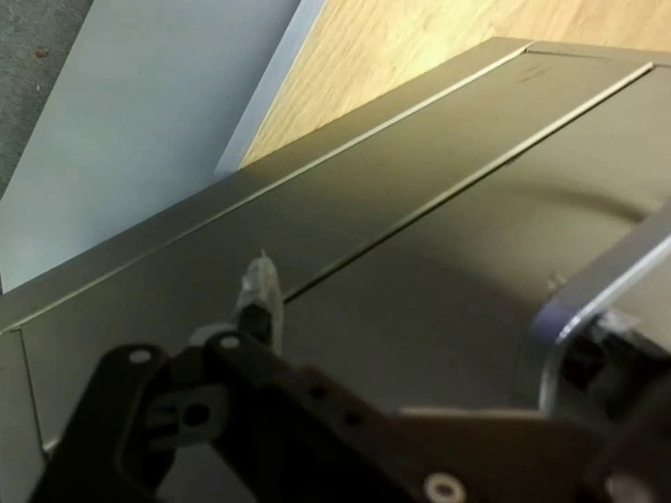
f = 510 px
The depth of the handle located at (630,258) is 14.0 cm.
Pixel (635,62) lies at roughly 29.5 cm from the camera.
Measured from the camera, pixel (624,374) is 12.7 cm away.
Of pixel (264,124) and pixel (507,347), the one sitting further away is pixel (264,124).
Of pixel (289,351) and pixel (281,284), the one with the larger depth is pixel (281,284).
